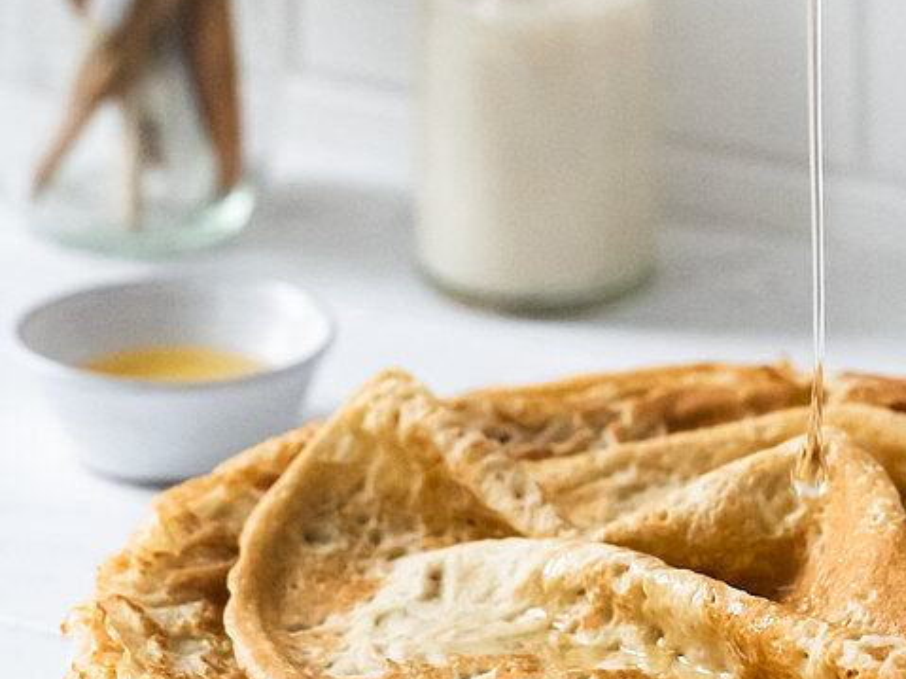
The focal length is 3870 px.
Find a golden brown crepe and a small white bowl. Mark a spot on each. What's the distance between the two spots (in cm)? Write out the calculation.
Golden brown crepe: pixel (706, 638), depth ~ 77.3 cm
Small white bowl: pixel (173, 405), depth ~ 92.7 cm
Difference across the image ~ 13.3 cm
Depth difference = 92.7 - 77.3 = 15.4 cm
Straight-line distance = sqrt(difference across the image**2 + depth difference**2) = sqrt(13.3**2 + 15.4**2) = 20.3 cm
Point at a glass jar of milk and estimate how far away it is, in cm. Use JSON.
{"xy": [536, 72], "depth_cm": 101.1}
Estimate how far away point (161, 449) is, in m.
0.94
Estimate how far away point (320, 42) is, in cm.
117.0
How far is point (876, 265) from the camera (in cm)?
108.3
